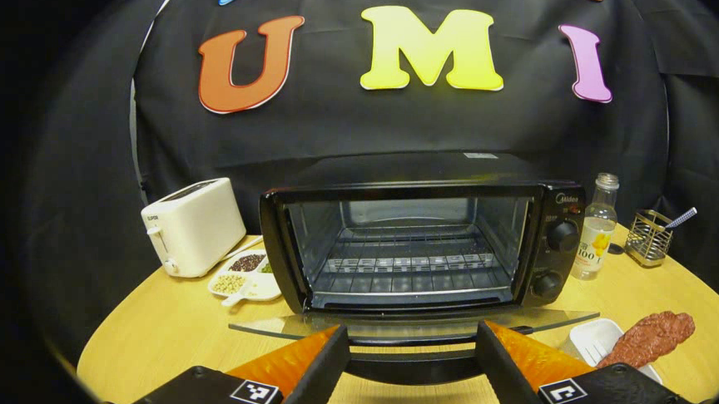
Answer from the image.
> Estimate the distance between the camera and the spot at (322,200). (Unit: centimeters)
Roughly 23.5 centimeters.
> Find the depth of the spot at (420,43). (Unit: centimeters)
49.0 centimeters.
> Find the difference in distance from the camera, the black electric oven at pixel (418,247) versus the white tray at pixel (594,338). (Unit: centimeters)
The black electric oven at pixel (418,247) is farther by 22.8 centimeters.
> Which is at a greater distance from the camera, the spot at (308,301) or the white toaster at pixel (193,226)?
The white toaster at pixel (193,226) sits farther back.
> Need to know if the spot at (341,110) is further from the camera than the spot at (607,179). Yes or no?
yes
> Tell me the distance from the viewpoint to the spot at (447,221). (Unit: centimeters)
Depth: 44.1 centimeters.
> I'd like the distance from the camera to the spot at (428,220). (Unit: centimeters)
Approximately 45.0 centimeters.
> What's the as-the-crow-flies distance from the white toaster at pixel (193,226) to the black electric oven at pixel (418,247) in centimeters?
approx 38.9 centimeters
